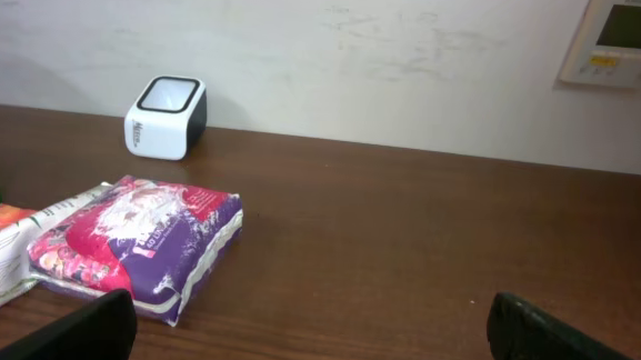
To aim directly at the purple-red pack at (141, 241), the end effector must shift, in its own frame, down.
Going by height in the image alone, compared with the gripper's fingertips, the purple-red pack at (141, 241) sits higher.
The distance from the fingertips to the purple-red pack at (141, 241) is 22 cm.
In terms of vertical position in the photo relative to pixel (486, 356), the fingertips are further up.
